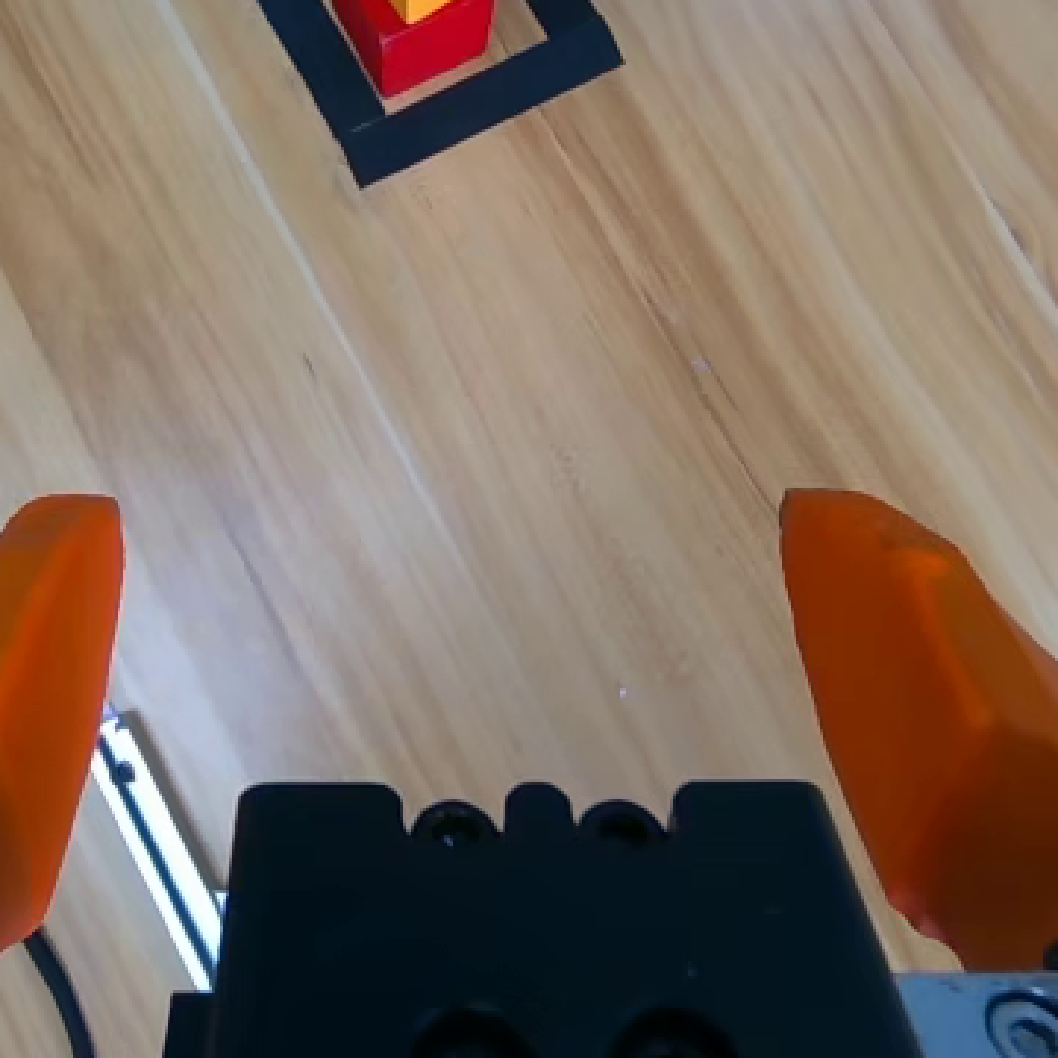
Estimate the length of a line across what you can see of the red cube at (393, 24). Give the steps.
Physical size ≈ 5.2 cm
Endpoints: (333, 5), (482, 52)
Apparent size = √((482 - 333)² + (52 - 5)²) = 156 px
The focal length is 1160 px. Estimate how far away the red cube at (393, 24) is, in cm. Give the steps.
Distance = focal length × physical size / apparent size = 1160 × 5.2 / 156 = 38.7 cm
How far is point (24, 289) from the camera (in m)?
0.382
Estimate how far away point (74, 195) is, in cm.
38.7
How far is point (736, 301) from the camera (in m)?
0.384
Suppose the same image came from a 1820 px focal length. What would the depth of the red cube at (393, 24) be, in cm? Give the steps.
Distance = focal length × physical size / apparent size = 1820 × 5.2 / 156 = 60.7 cm
